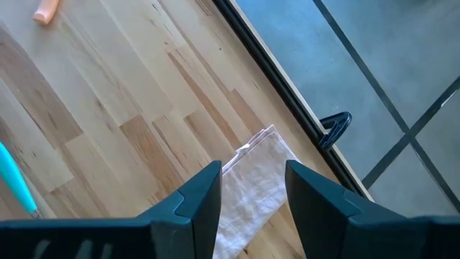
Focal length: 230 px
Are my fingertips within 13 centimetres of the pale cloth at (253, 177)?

no

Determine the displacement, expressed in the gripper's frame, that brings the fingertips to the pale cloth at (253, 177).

right 2.2 centimetres / down 16.5 centimetres / forward 26.0 centimetres

